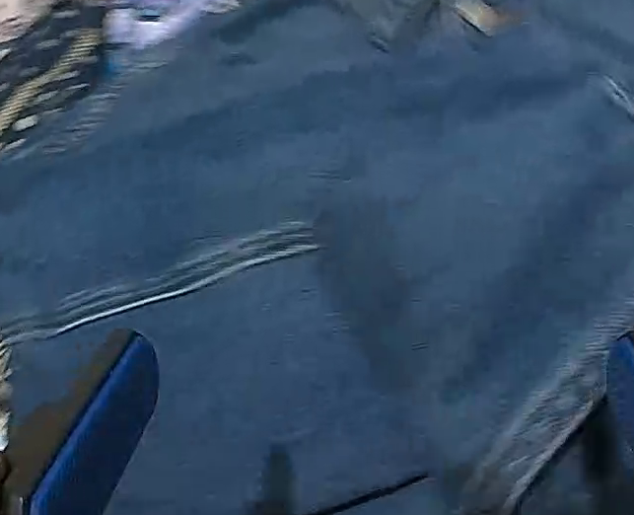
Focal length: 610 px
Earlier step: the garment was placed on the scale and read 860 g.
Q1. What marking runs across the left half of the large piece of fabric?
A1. Pale, roughly parallel seam-like lines run across it.

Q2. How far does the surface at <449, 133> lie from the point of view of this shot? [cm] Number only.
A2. 23

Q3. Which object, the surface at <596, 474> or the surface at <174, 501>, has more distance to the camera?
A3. surface at <174, 501>

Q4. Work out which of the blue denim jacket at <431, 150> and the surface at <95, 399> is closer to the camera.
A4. surface at <95, 399>

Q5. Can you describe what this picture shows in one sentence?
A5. A close, slightly blurry view of dark blue, denim-like fabric with pale seam lines, with blue-edged gripper fingers at the lower left and right and patterned material at the upper left.

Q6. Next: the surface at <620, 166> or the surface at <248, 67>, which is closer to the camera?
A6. surface at <620, 166>

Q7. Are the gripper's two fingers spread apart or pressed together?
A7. Spread apart

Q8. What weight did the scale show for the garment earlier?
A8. 860 g

